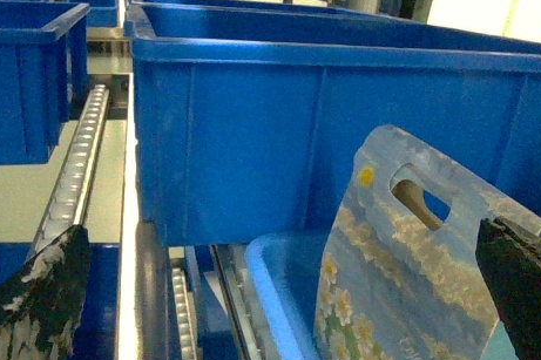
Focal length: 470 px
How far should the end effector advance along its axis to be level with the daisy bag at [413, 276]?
0.089 metres from the fingertips.
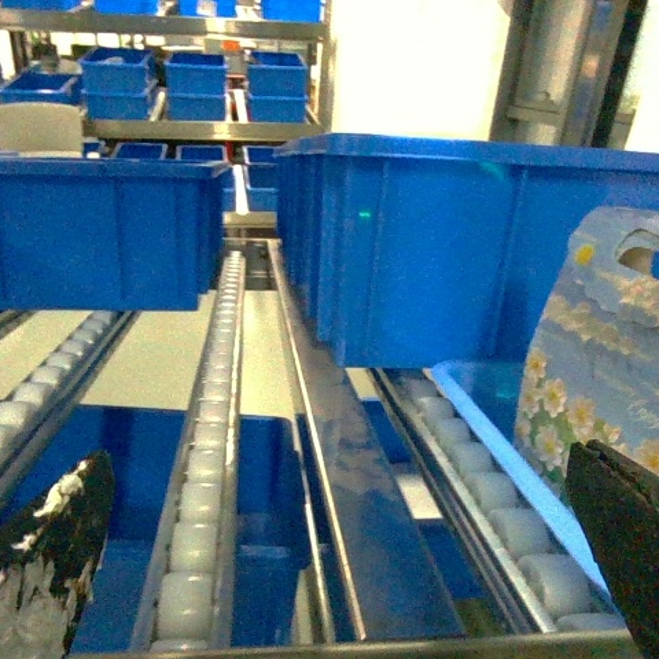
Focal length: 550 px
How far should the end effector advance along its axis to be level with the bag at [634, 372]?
0.146 metres from the fingertips.
